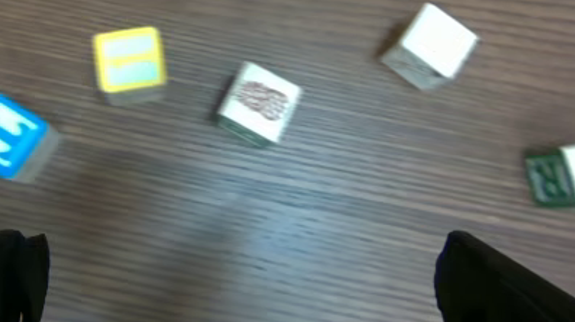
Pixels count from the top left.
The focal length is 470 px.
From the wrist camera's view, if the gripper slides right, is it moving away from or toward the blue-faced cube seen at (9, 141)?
away from

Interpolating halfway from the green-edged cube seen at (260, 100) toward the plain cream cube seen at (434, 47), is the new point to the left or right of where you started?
right

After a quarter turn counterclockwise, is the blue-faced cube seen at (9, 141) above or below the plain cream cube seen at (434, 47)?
below

